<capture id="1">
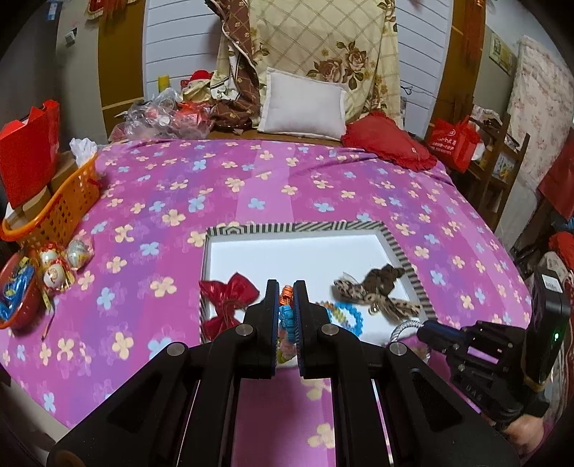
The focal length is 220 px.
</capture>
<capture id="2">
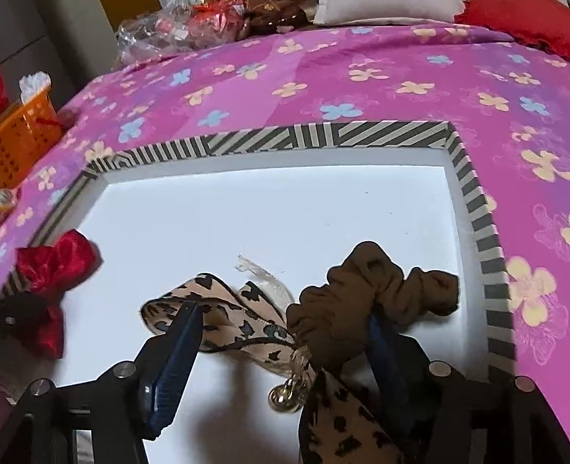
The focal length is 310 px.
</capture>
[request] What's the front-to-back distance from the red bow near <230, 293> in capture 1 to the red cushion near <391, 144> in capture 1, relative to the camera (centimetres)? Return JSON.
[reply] {"result_cm": 48.7}
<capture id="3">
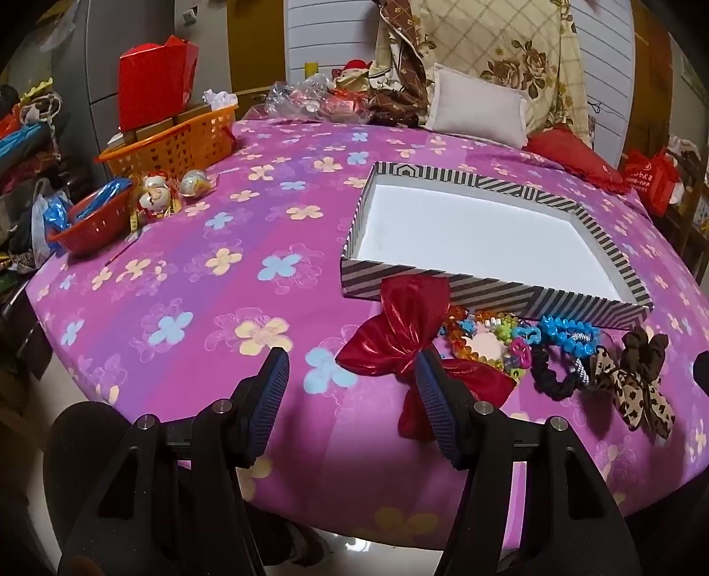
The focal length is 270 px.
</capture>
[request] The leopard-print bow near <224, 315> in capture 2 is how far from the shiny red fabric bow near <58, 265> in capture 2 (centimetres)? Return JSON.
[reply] {"result_cm": 17.4}
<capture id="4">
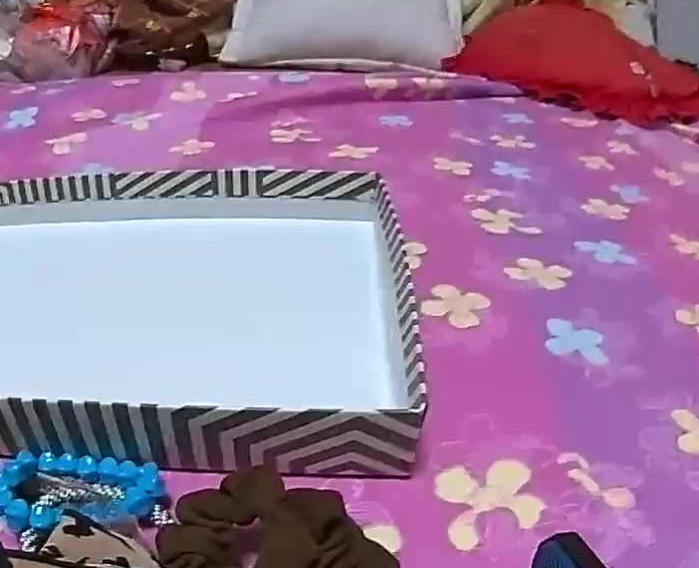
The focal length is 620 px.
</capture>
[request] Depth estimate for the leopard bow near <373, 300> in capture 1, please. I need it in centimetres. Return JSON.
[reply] {"result_cm": 30.2}
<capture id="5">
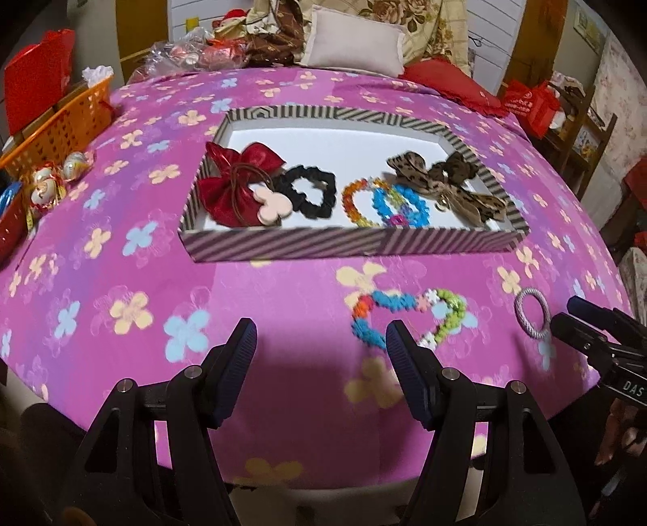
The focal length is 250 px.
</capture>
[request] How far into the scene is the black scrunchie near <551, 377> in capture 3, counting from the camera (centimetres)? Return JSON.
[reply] {"result_cm": 14.3}
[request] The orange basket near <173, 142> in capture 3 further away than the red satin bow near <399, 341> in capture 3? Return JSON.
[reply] {"result": true}
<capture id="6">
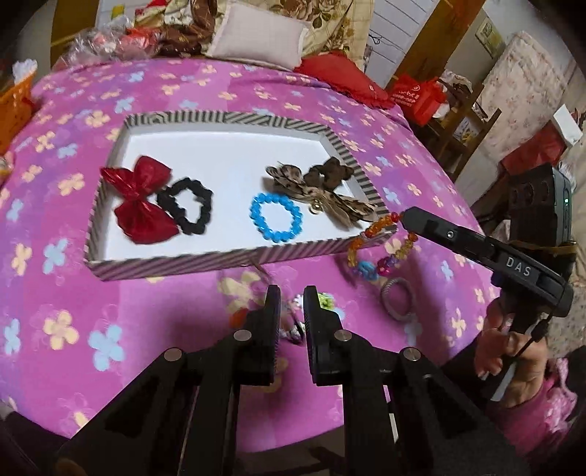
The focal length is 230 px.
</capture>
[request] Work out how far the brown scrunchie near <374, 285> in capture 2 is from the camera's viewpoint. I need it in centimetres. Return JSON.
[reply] {"result_cm": 11.1}
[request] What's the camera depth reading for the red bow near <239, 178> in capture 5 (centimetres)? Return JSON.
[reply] {"result_cm": 21.0}
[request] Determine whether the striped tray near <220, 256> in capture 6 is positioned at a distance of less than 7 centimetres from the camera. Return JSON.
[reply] {"result": false}
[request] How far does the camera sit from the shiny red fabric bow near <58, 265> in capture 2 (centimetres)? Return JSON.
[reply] {"result_cm": 20.0}
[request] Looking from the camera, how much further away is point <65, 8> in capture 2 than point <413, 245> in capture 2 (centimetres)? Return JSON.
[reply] {"result_cm": 82.5}
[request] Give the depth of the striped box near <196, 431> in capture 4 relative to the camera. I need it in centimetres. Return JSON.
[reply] {"result_cm": 21.9}
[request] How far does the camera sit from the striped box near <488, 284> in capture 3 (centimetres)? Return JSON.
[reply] {"result_cm": 17.2}
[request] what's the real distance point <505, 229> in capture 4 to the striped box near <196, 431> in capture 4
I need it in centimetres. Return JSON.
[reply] {"result_cm": 29.2}
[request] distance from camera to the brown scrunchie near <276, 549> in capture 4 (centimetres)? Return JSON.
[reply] {"result_cm": 16.2}
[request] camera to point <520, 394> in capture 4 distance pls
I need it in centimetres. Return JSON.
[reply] {"result_cm": 28.8}
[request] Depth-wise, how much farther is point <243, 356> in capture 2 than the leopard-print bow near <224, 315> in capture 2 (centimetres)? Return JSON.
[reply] {"result_cm": 2.1}
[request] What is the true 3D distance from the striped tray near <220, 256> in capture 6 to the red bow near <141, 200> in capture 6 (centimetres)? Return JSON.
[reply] {"result_cm": 10.6}
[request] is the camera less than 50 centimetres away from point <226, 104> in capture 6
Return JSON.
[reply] {"result": true}
